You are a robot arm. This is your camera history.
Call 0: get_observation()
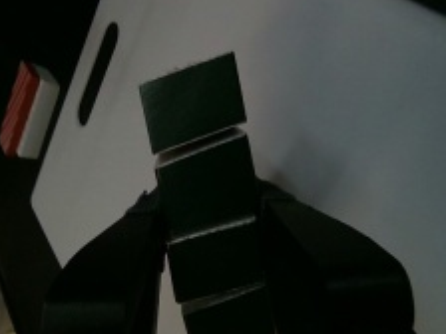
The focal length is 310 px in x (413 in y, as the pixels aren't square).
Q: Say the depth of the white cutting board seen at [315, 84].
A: ~18.2 cm
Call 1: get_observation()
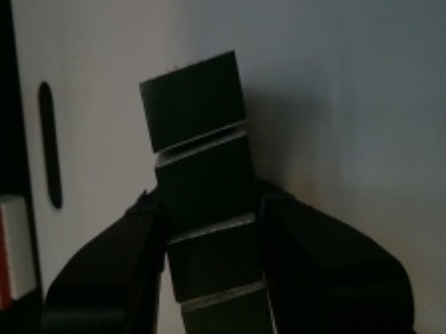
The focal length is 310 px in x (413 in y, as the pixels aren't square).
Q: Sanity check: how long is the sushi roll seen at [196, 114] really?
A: ~3.5 cm
